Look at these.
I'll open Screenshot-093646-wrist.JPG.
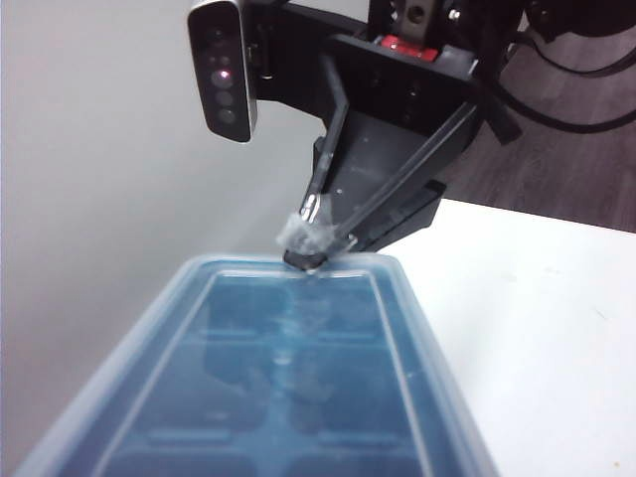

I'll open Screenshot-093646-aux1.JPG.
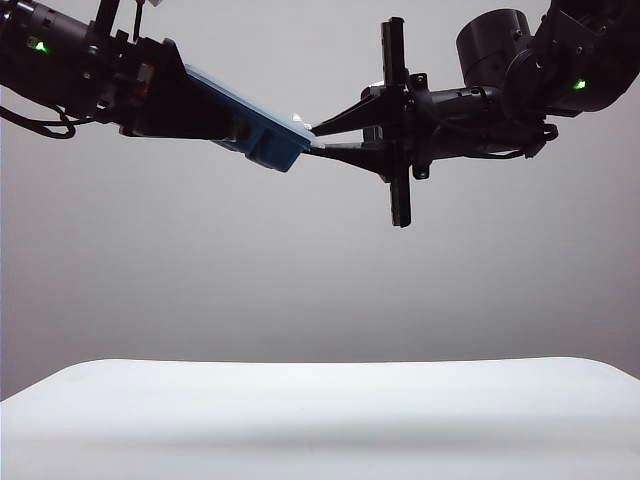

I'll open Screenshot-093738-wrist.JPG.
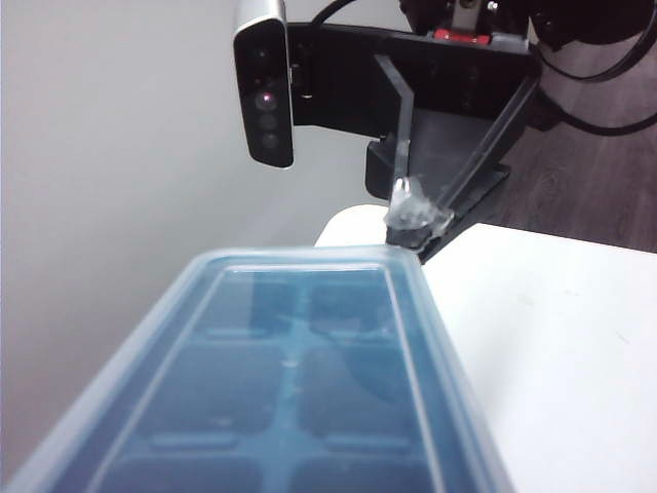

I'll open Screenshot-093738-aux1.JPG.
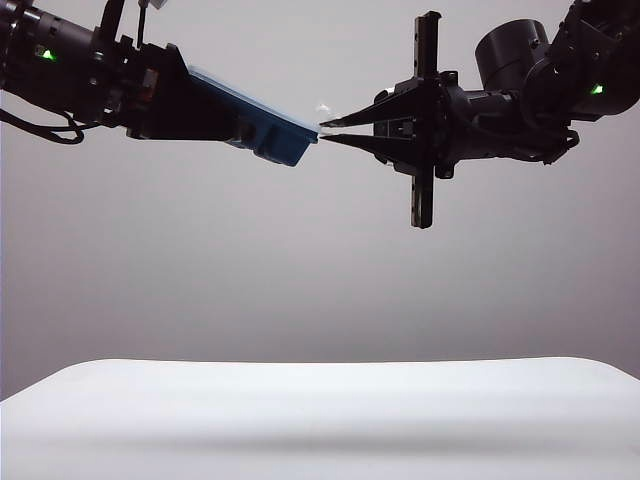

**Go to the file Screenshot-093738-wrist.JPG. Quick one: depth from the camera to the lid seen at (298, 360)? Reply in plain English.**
Depth: 5 inches.

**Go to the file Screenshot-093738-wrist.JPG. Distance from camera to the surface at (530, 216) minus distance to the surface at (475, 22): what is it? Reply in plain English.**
It's 53 inches deeper.

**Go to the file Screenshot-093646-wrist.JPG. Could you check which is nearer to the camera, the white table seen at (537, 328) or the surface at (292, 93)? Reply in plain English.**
Looks like the surface at (292, 93).

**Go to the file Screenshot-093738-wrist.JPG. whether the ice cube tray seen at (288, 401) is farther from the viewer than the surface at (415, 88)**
nope

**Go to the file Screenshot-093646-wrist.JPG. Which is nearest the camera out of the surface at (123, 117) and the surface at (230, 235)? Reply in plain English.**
The surface at (123, 117).

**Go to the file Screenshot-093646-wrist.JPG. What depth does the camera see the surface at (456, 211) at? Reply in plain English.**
I'd say 22 inches.

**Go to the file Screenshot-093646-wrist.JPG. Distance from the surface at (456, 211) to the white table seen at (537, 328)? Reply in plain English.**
That's roughly 7 inches.

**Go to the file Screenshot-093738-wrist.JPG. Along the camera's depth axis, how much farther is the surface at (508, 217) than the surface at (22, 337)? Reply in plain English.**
Roughly 38 inches farther from the camera.

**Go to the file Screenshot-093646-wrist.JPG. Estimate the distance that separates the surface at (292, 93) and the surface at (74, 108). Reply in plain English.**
Best guess: 19 inches.

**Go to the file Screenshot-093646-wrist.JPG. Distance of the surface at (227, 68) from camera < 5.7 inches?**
nope

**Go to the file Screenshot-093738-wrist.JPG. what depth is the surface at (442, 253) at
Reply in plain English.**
Its depth is about 21 inches.

